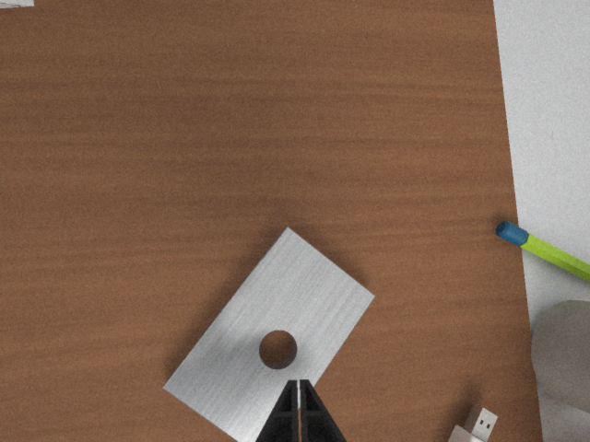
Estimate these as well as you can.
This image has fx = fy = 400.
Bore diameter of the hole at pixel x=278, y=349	15 millimetres
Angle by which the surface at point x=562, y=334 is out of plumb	0 degrees
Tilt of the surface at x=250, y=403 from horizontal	0 degrees
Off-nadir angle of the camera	13 degrees
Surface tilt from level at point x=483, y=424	0 degrees
